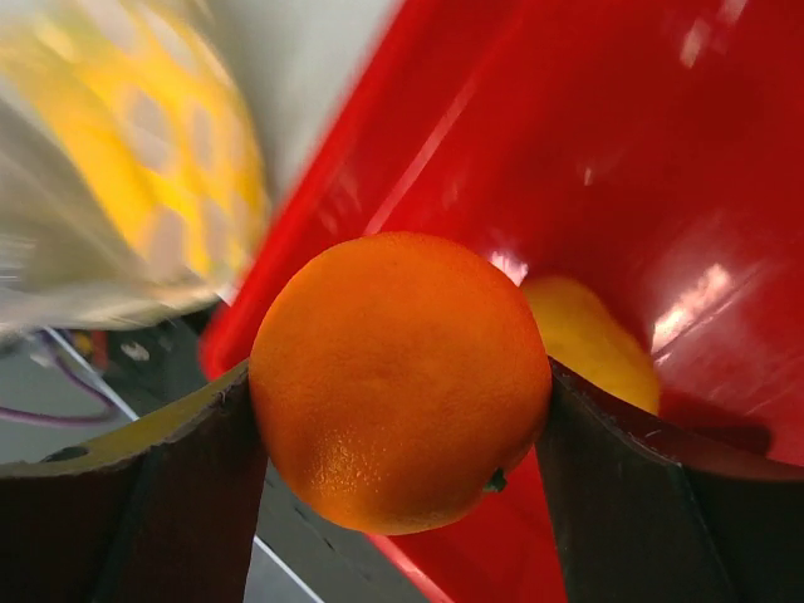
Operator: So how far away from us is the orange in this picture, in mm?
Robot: The depth is 103mm.
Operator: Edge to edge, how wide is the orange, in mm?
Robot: Something like 69mm.
